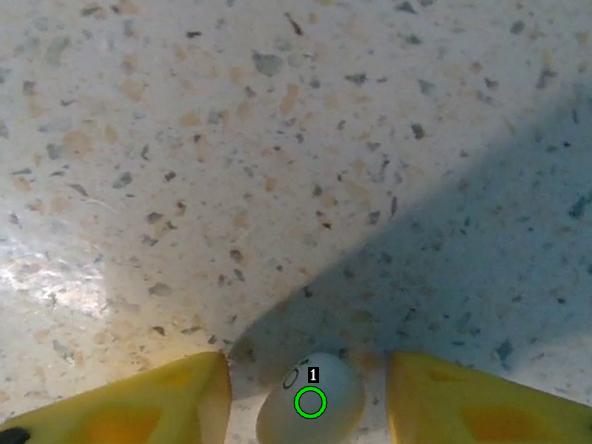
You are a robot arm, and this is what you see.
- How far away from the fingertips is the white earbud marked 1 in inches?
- 0.3 in
